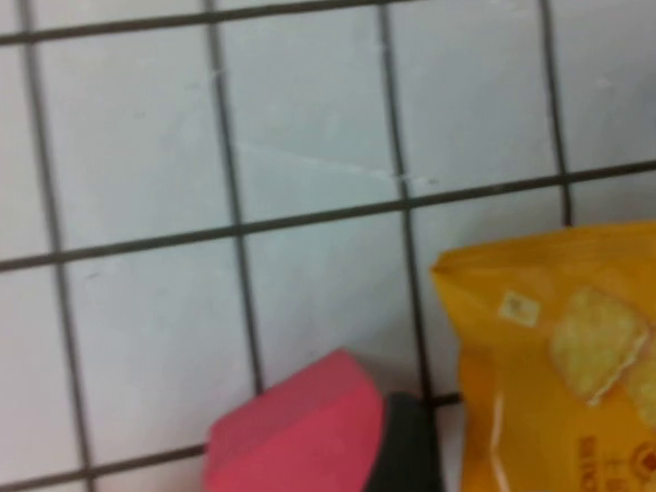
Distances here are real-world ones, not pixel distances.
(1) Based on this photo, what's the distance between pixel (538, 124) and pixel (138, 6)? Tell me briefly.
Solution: 0.099 metres
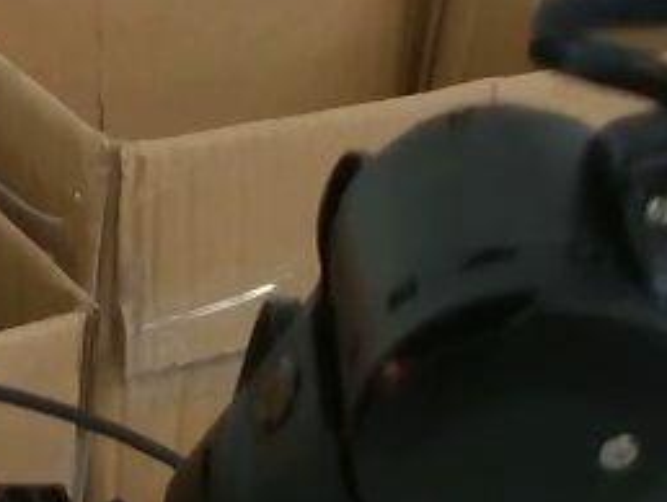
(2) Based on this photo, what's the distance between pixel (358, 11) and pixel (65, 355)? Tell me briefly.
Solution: 0.320 metres
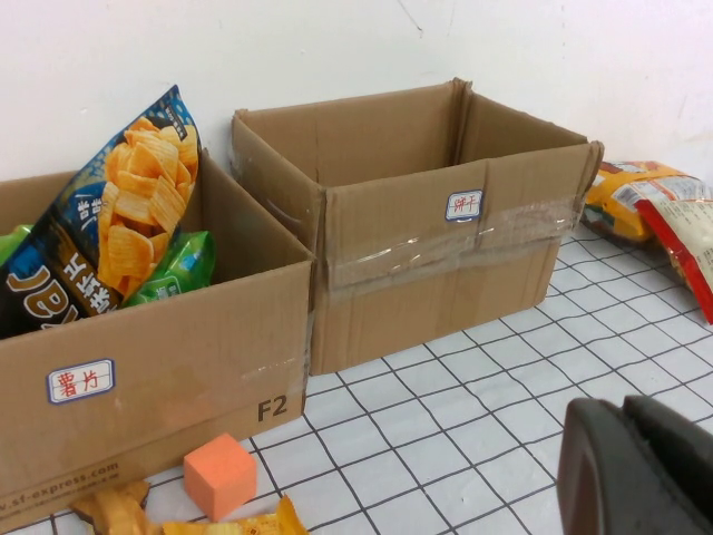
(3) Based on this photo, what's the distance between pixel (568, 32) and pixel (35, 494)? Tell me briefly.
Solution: 0.710 metres
